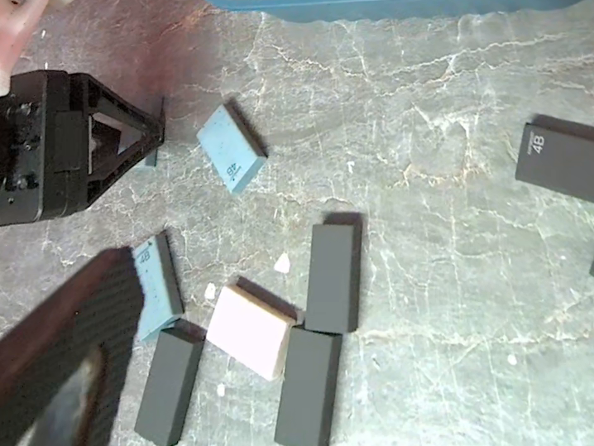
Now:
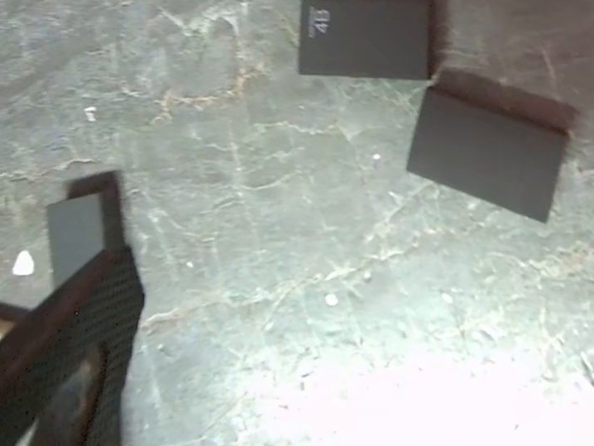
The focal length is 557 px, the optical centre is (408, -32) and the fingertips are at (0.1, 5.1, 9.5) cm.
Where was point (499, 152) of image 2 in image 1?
out of view
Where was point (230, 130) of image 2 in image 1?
[451, 206]
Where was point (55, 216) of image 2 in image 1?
[318, 235]
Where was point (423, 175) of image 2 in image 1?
out of view
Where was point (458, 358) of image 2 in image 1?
out of view
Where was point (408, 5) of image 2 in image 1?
out of view
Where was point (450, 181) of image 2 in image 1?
out of view
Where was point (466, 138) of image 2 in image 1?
out of view
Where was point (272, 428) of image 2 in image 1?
out of view
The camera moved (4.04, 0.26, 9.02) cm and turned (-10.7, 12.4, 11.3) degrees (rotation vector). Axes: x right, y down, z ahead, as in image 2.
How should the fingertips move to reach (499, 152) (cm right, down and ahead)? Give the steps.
Match in image 1: out of view, so can't triangulate
Depth ≈ 16.6 cm
Right of the camera ≈ 2.7 cm
Down from the camera ≈ 5.1 cm
From the fingertips = (right, down, depth) - fingertips = (2.7, 5.1, 16.6) - (0.1, 5.1, 9.5) = (2.6, 0.0, 7.1) cm
Between the fingers? no
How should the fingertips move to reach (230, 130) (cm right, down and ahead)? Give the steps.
Match in image 1: (451, 206)
Lens distortion: small
Without the rotation = (451, 206) rotated by (10.7, -12.4, -11.3) degrees = (365, 90)
Parallax in x = 365 - 230 = 135 px
Pixels from centre = 365 - 408 = -43 px
Depth = (focal length * move right - pixels from centre * move ahead) / parallax = (557 * 4.04 - (-43) * 9.02) / 135 = (2250.28 - (-387.86)) / 135 = 2638.14 / 135 = 19.5 cm
Right of the camera ≈ -6.3 cm
Down from the camera ≈ 5.3 cm
From the fingertips = (right, down, depth) - fingertips = (-6.3, 5.3, 19.5) - (0.1, 5.1, 9.5) = (-6.4, 0.2, 10.0) cm
Between the fingers? no
